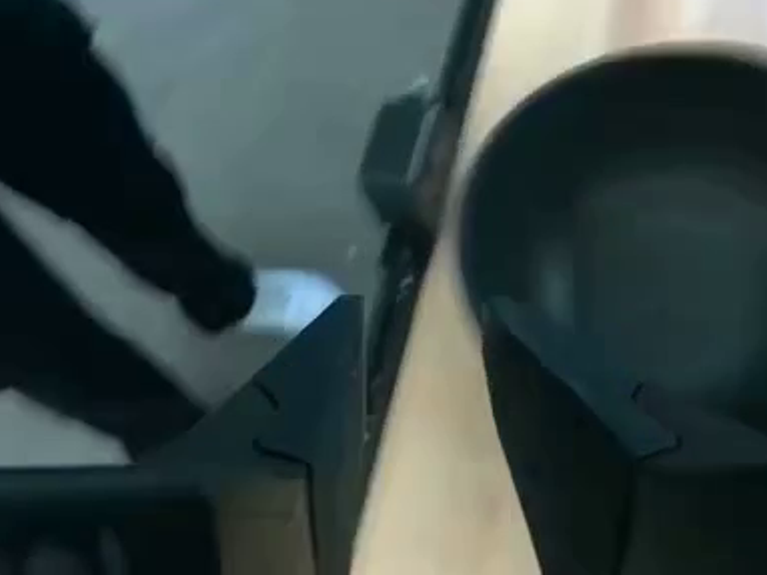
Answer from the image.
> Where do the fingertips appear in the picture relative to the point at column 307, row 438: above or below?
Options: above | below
above
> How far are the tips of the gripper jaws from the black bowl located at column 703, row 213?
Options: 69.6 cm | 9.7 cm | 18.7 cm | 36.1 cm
18.7 cm
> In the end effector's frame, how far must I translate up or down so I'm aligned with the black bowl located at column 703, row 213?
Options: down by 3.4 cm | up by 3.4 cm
down by 3.4 cm
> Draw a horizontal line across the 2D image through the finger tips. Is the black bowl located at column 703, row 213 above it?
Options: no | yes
yes
